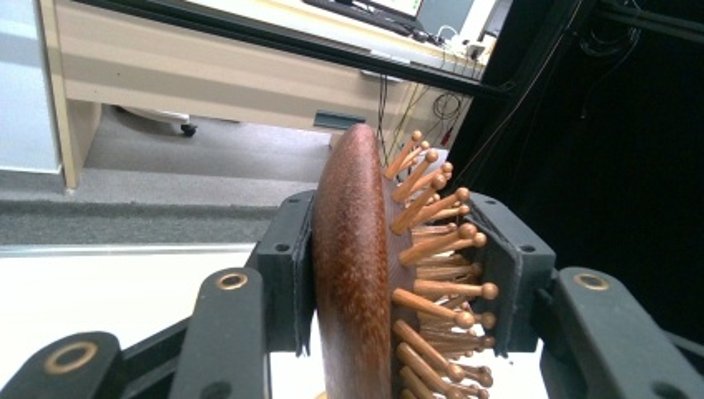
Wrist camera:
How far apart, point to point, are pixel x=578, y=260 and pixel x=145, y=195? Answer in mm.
1541 millimetres
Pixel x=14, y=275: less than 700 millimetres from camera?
Yes
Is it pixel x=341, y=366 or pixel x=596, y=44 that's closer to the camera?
Pixel x=341, y=366
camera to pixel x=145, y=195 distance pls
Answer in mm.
1302 millimetres
